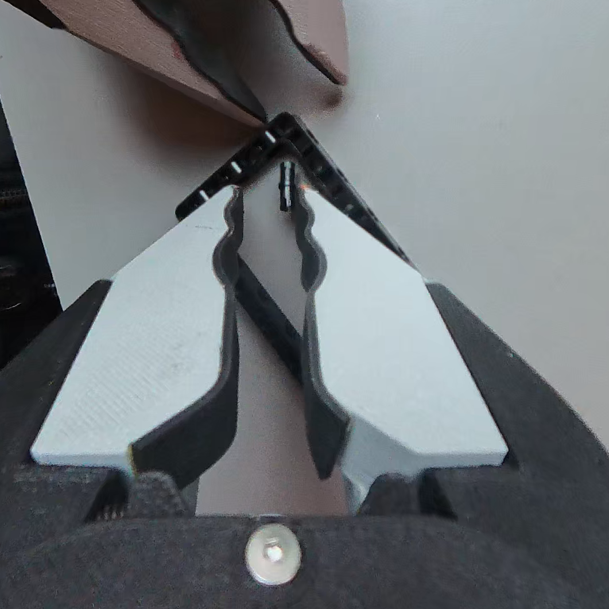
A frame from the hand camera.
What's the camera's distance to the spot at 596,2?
12.0 cm
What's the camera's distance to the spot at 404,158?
14.4 cm
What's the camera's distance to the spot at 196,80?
11.9 cm
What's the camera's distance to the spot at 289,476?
19.2 cm
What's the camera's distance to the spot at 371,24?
13.3 cm
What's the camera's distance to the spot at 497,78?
13.1 cm
